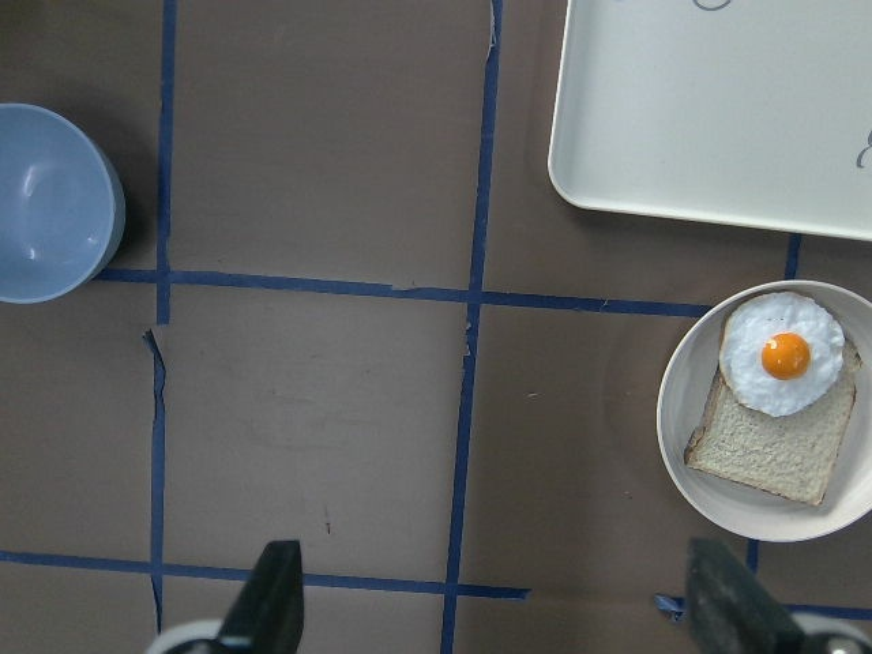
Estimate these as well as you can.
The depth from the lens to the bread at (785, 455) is 0.479 meters.
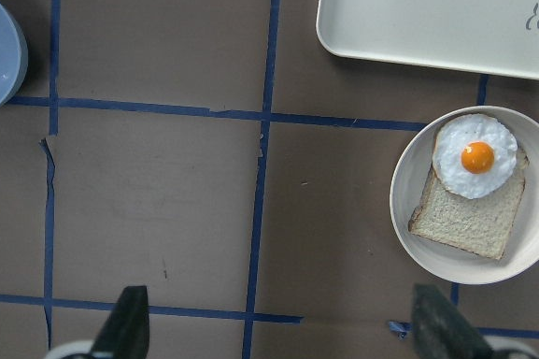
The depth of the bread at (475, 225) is 0.482 meters.
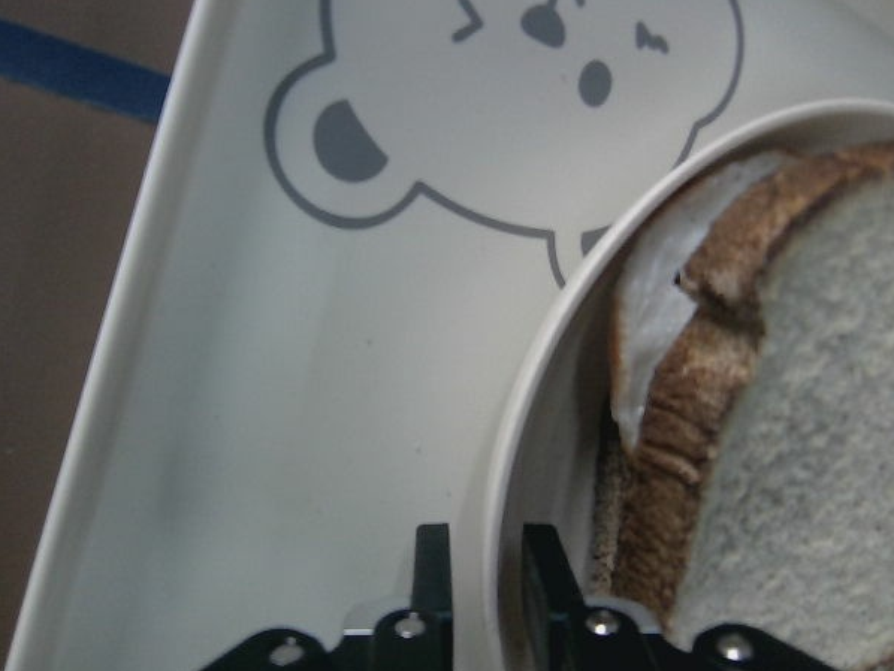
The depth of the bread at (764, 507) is 0.142 meters.
